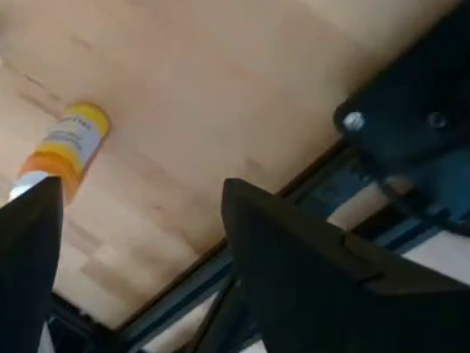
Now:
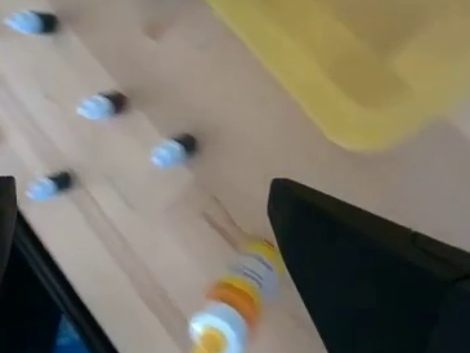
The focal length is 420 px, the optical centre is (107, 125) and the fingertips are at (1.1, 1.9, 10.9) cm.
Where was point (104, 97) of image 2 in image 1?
out of view
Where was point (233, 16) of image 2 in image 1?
out of view
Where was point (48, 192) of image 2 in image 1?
out of view
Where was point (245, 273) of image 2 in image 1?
[59, 137]
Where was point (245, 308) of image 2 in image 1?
[59, 168]
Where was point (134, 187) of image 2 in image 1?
out of view
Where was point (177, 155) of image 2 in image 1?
out of view
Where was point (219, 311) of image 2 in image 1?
[30, 178]
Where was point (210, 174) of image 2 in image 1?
[16, 53]
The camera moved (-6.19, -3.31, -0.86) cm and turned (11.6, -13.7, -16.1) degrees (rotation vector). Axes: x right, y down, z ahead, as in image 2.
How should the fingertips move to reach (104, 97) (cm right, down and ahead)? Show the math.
Same point in image 1: out of view, so can't triangulate
Depth by eye ≈ 32.4 cm
Right of the camera = (x - centre x) · depth / focal length = (104 - 107) · 32.4 / 420 = -0.2 cm
Down from the camera = (y - centre y) · depth / focal length = (97 - 125) · 32.4 / 420 = -2.2 cm
From the fingertips = (right, down, depth) - fingertips = (-0.2, -2.2, 32.4) - (1.1, 1.9, 10.9) = (-1.3, -4.1, 21.5) cm
If I closed now, would that point be between the fingertips? no
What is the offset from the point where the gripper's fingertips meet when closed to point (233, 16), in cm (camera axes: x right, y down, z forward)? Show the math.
Same point in image 1: out of view, so can't triangulate
Depth by eye ≈ 28.2 cm
Right of the camera = (x - centre x) · depth / focal length = (233 - 107) · 28.2 / 420 = 8.5 cm
Down from the camera = (y - centre y) · depth / focal length = (16 - 125) · 28.2 / 420 = -7.3 cm
From the fingertips = (right, down, depth) - fingertips = (8.5, -7.3, 28.2) - (1.1, 1.9, 10.9) = (7.4, -9.2, 17.3) cm
If I closed now, would that point be between the fingertips? no
